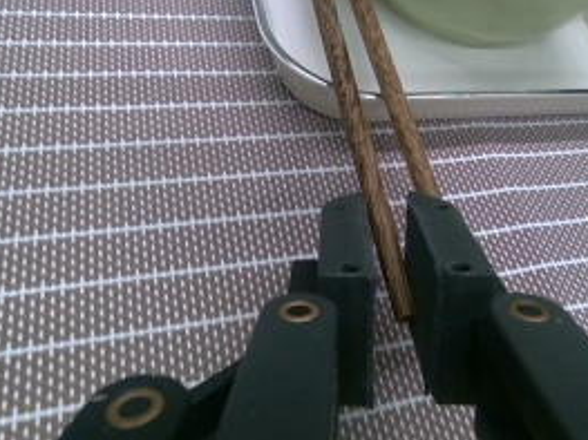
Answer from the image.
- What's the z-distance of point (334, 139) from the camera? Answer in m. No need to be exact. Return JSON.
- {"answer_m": 0.14}
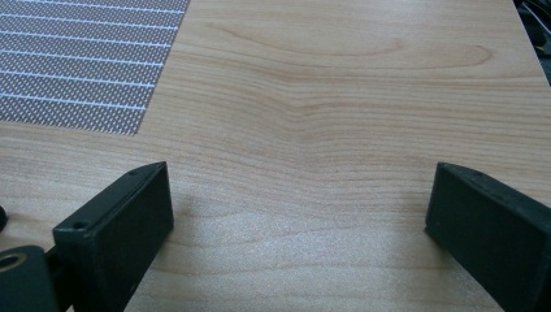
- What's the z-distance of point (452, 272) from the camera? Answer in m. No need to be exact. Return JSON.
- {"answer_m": 0.09}
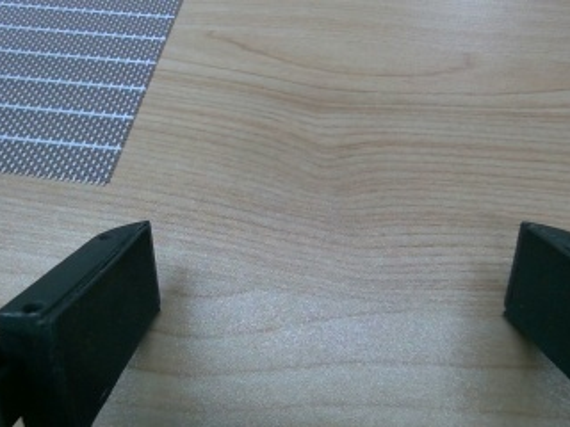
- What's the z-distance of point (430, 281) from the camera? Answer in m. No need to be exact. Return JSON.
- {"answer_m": 0.10}
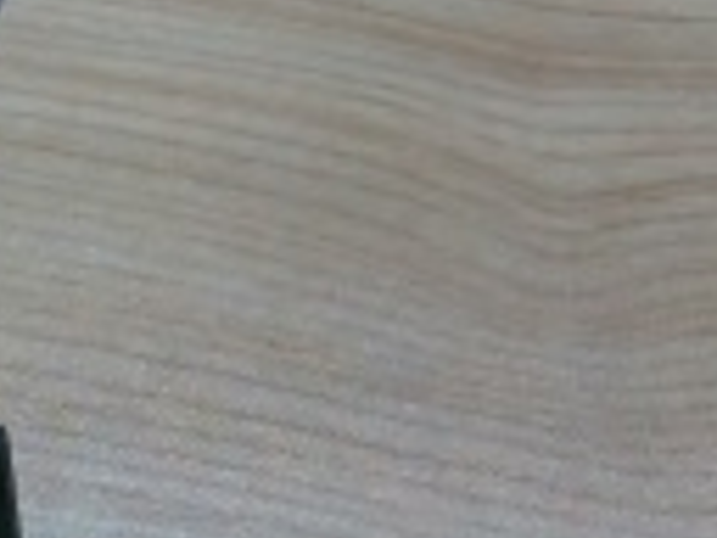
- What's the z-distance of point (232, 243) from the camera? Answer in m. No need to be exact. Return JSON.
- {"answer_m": 0.12}
